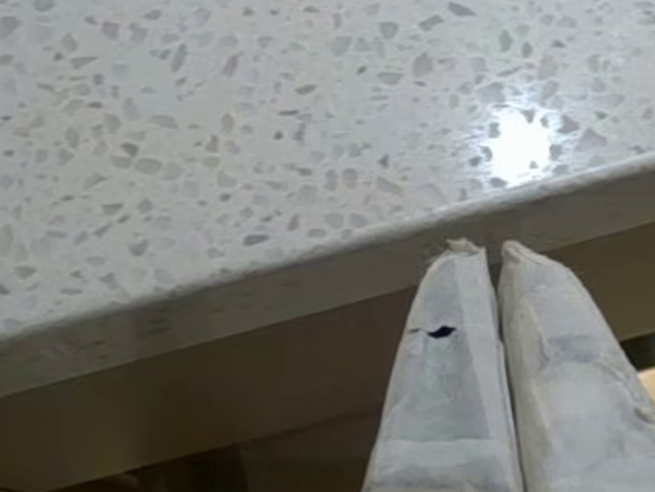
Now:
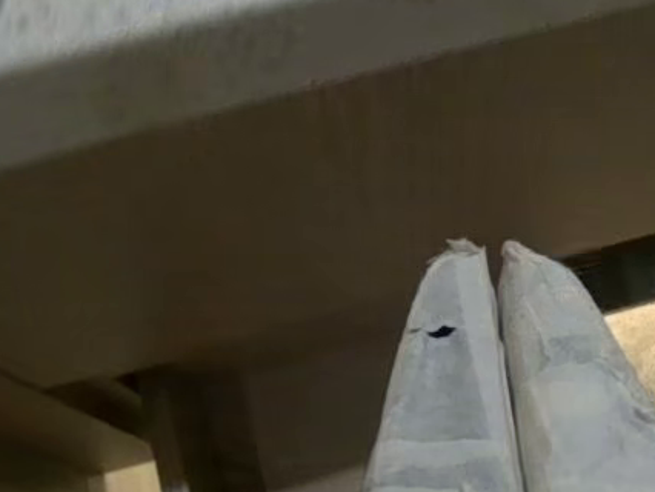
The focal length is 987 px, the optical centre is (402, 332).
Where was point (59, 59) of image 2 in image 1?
[42, 329]
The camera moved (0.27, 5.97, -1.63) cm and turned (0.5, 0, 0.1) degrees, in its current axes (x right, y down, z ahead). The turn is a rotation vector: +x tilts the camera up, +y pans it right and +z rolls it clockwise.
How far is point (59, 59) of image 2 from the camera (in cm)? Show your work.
Match in image 1: (42, 329)
Lens distortion: small
With the camera's turn undone = (42, 329) rotated by (-0.5, 0, -0.1) degrees = (42, 338)
Parallax in y = 338 - 59 = 279 px
Pixels from centre = 338 - 332 = 6 px
Depth = (focal length * move down - pixels from centre * move ahead) / parallax = (987 * 5.97 - 6 * (-1.63)) / 279 = (5892.39 - (-9.78)) / 279 = 5902.17 / 279 = 21.2 cm
